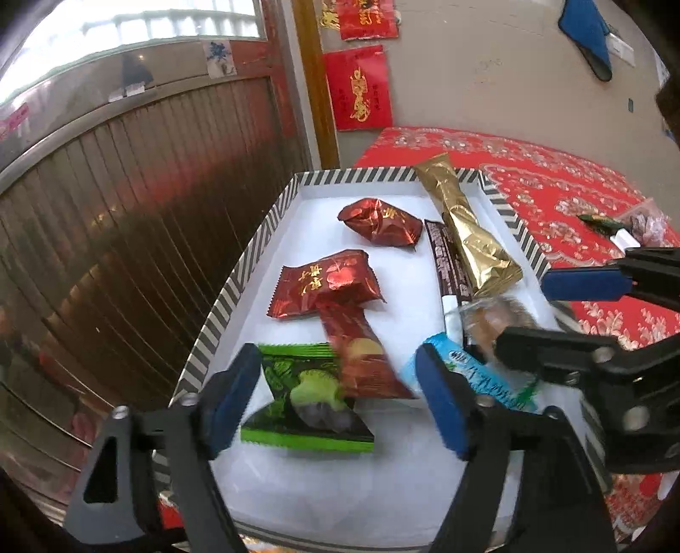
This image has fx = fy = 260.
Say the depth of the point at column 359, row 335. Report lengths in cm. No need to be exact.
I'd estimate 14 centimeters.
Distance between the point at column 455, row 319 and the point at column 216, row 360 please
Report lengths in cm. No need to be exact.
approx 15 centimeters
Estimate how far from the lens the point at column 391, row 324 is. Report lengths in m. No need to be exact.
0.17 meters or so.
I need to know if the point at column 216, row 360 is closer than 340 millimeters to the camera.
Yes
